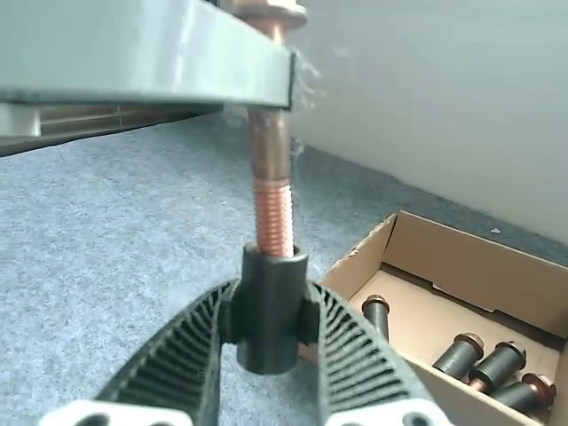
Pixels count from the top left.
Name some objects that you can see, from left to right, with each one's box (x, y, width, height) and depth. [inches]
1. copper bolt: [233, 0, 72, 257]; 4.1 in
2. cardboard box: [323, 212, 245, 214]; 13.4 in
3. copper bolt: [361, 294, 29, 19]; 12.0 in
4. copper bolt: [454, 332, 31, 27]; 10.7 in
5. copper bolt: [469, 379, 17, 14]; 9.8 in
6. copper bolt: [522, 373, 34, 34]; 9.6 in

